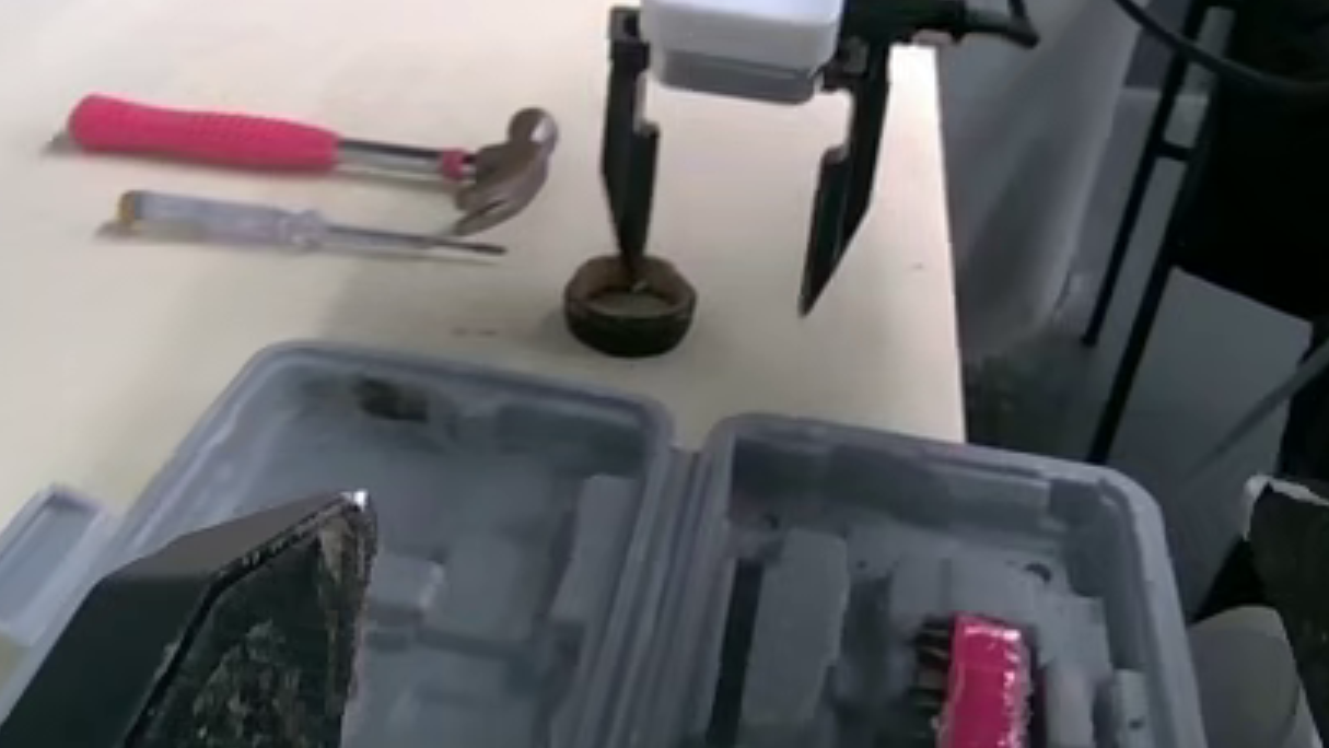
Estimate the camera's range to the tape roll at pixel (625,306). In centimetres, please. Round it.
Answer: 39 cm
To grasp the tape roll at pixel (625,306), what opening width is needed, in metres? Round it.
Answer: 0.04 m
